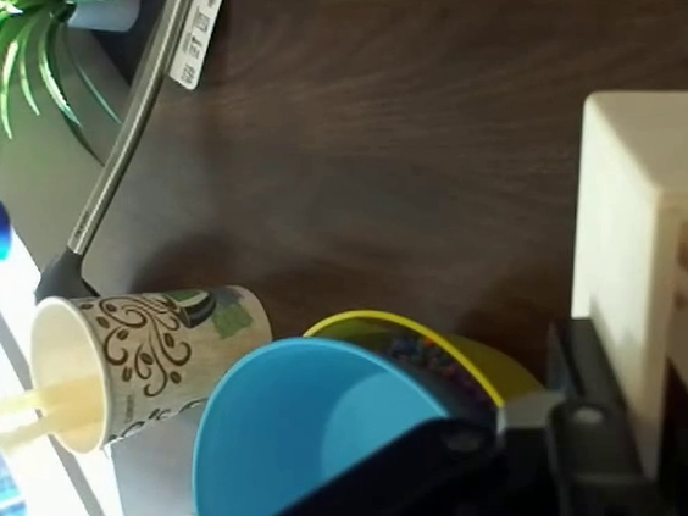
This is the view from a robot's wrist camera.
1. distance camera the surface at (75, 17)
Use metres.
1.623 m.
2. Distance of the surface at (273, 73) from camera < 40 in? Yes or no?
Yes.
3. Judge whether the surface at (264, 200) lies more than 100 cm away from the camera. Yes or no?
No.
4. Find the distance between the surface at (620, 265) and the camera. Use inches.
5.5 in.
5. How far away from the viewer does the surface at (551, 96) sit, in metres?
0.394 m.
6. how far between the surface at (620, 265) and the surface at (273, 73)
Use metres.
0.433 m.
